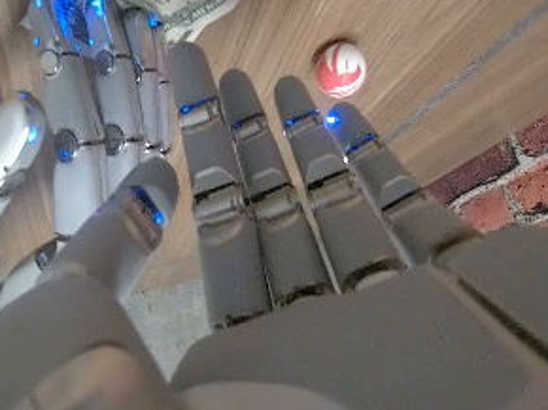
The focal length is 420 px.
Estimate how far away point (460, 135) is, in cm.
54.3
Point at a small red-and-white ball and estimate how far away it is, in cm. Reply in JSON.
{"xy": [341, 61], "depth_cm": 26.1}
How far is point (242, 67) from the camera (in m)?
0.271
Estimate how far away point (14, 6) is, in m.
0.183
